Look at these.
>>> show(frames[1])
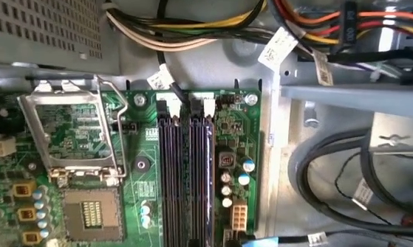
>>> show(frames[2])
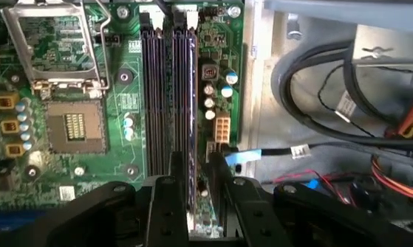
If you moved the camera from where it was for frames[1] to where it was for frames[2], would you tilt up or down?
down
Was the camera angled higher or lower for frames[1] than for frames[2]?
higher
